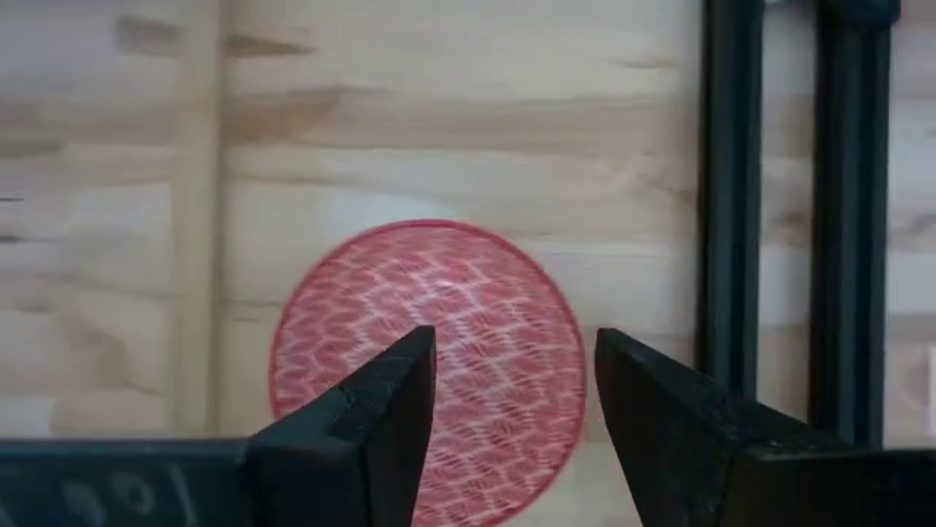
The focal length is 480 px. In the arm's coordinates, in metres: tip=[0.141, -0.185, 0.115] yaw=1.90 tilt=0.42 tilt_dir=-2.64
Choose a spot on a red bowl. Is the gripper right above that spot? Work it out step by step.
Red bowl: pixel (495, 293)
Going straight down, the gripper lands at: (515, 317)
Error right in the image ~ -0.011 m
Error up in the image ~ 0.012 m
Image right, in the arm's axes = (cos(yaw), sin(yaw)) = (cos(1.90), sin(1.90)) = (-0.323, 0.946)
Image up, in the arm's axes = (-sin(yaw), cos(yaw)) = (-0.946, -0.323)
Move = error right * image right + error up * image up = -0.011 * (-0.323, 0.946) + 0.012 * (-0.946, -0.323) = (-0.008, -0.014) m
Goal = tip + move = (0.141, -0.185) + (-0.008, -0.014) = (0.133, -0.199) m
Length of the move = sqrt((-0.008)**2 + (-0.014)**2) = 0.016 m
Lined up (within 0.02 m)? 0.016 < 0.02, so yes
